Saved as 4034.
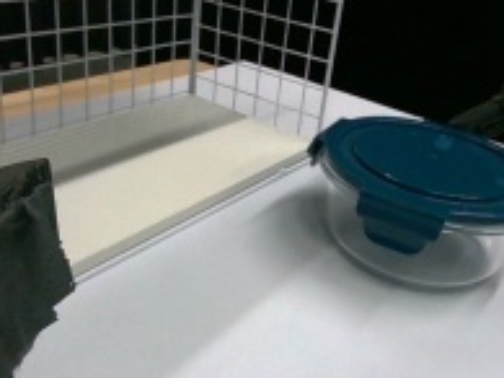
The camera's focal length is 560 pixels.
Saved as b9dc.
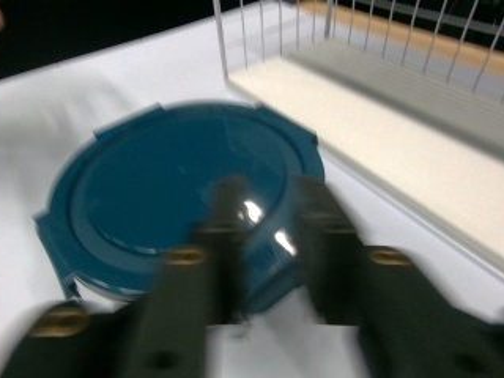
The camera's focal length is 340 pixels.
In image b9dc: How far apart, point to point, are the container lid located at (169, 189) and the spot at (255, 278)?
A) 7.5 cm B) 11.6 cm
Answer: A
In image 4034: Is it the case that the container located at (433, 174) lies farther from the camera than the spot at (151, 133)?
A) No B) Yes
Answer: A
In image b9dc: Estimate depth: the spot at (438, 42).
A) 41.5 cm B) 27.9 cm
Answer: A
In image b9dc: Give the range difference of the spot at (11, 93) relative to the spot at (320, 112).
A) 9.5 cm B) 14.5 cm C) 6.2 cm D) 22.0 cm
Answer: A
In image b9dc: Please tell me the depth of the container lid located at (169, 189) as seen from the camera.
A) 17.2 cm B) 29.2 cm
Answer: A
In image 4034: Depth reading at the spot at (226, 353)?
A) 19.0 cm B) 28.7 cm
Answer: B
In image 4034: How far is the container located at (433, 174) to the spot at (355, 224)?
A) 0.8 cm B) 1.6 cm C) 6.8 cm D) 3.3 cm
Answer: C
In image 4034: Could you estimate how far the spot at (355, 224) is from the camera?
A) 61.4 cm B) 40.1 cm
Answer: B
